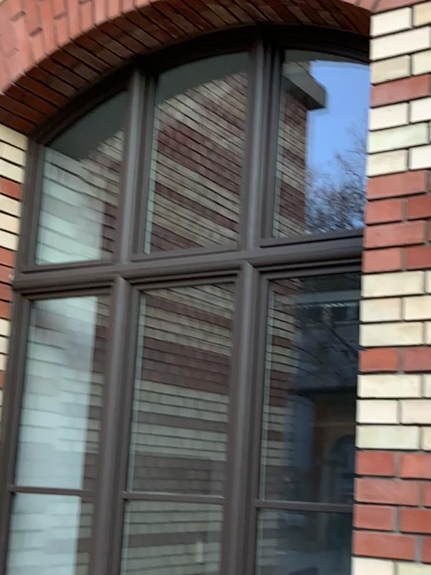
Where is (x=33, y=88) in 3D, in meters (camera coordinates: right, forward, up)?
(-0.72, 3.66, 0.78)

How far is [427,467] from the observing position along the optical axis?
7.43 feet

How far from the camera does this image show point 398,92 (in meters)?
2.55

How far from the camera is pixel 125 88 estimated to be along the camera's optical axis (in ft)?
12.1

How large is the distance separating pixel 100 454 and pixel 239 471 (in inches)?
23.4

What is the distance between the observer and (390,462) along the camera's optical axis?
233 centimetres

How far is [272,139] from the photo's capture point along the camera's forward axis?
311 centimetres

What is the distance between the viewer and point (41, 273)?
366 cm

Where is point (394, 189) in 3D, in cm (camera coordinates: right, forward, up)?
(50, 249, 27)

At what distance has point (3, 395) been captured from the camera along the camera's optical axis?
11.7 ft

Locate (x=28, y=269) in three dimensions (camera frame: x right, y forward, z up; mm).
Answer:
(-757, 3716, 70)

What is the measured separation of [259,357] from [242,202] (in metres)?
0.53

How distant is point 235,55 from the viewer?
11.3 feet

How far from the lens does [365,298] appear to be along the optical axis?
8.14ft
